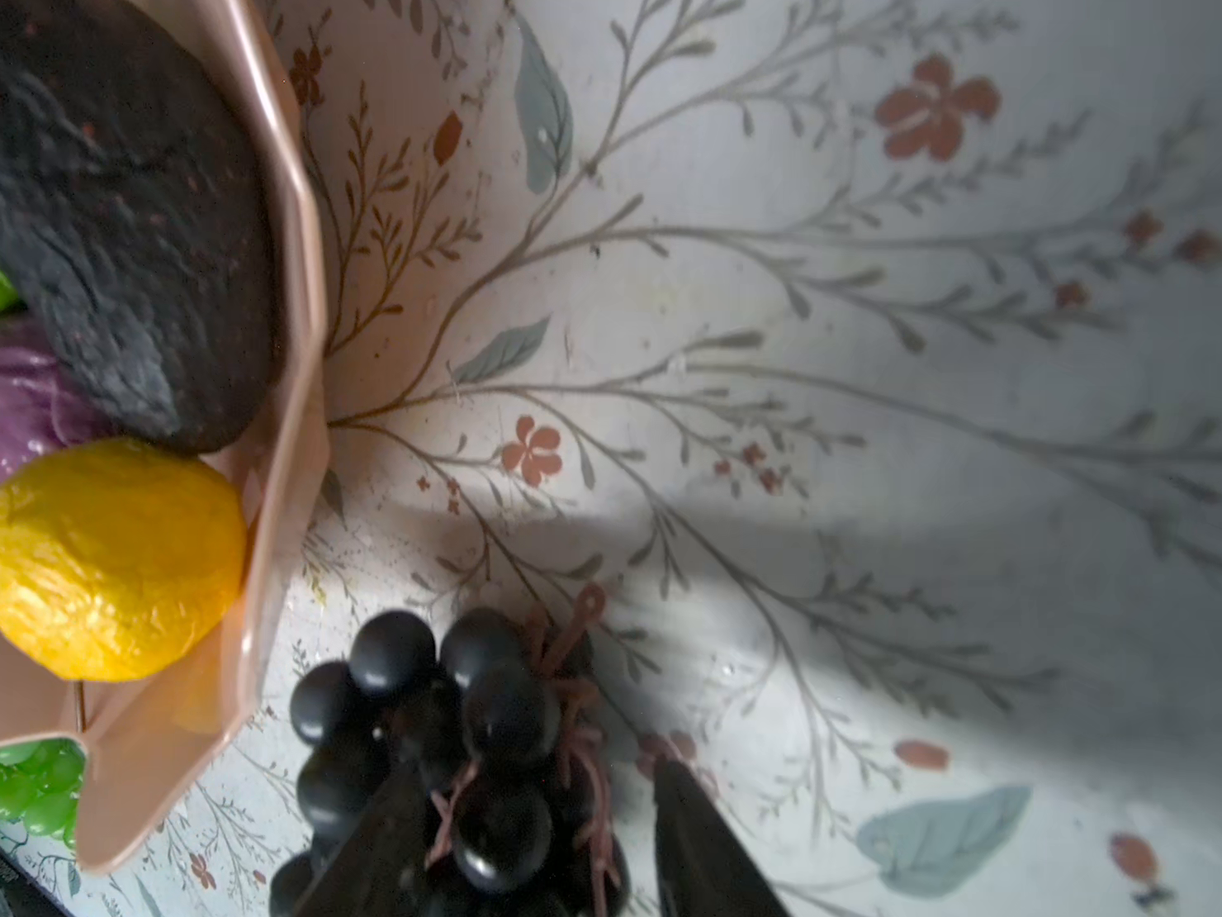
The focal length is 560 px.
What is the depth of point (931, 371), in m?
0.092
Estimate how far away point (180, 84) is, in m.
0.112
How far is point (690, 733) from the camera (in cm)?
12.5
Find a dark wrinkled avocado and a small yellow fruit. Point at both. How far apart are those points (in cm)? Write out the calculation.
Dark wrinkled avocado: at (95, 156), depth ≈ 10.4 cm
Small yellow fruit: at (106, 545), depth ≈ 11.5 cm
Gap across the image ≈ 6.9 cm
Depth gap = 11.5 − 10.4 = 1.1 cm
Total distance = √(gap across the image² + depth gap²) = √(6.9² + 1.1²) = 7.0 cm
